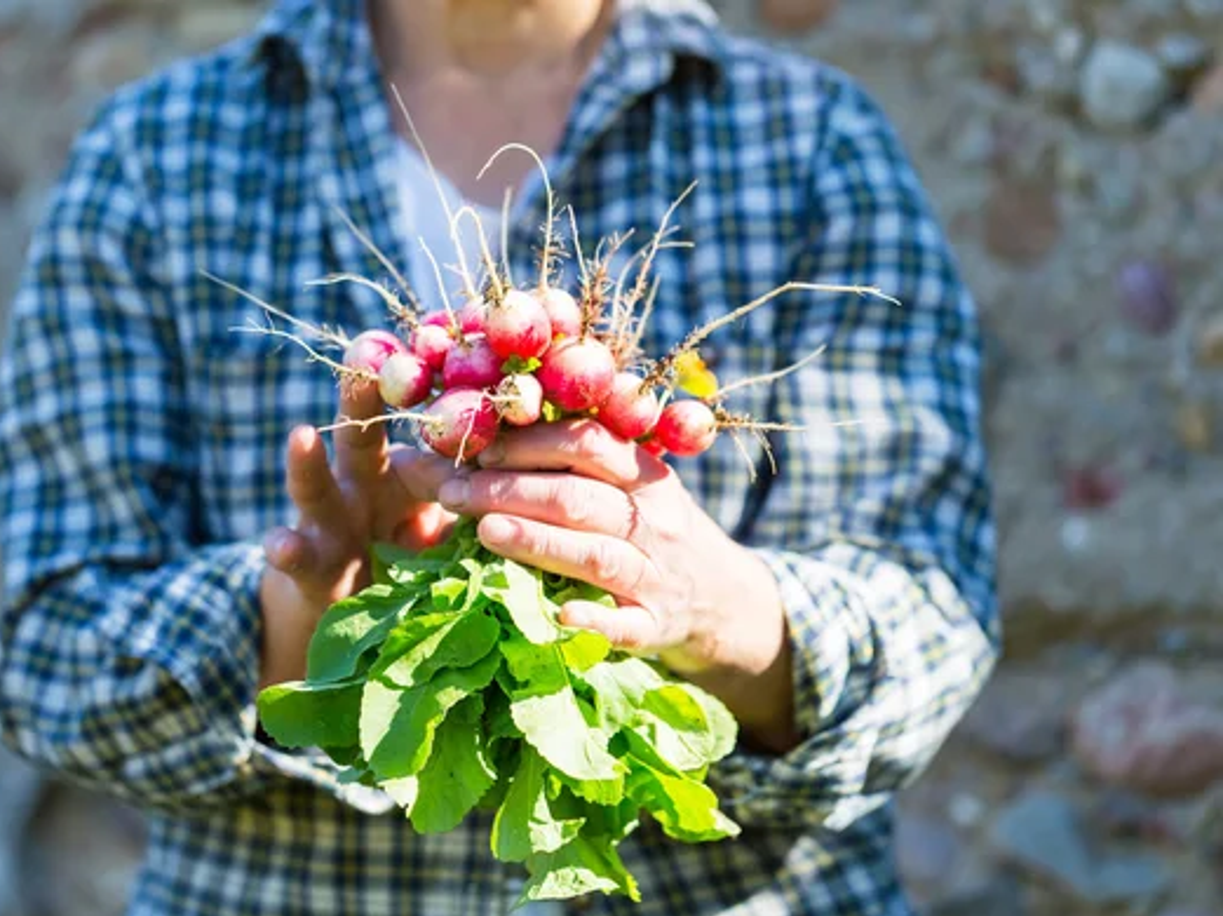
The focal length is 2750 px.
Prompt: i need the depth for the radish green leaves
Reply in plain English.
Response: Estimated at 1100 mm.

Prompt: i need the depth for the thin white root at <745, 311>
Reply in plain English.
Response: Estimated at 1188 mm.

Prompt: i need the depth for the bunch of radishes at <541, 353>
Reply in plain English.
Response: Estimated at 1101 mm.

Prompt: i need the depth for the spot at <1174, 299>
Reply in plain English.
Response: Estimated at 1605 mm.

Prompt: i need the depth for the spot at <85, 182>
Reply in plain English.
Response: Estimated at 1344 mm.

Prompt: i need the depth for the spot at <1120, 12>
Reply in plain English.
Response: Estimated at 1632 mm.

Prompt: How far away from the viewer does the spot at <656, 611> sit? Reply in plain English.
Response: Around 1146 mm.

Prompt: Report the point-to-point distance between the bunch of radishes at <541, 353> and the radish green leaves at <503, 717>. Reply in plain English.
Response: Around 146 mm.

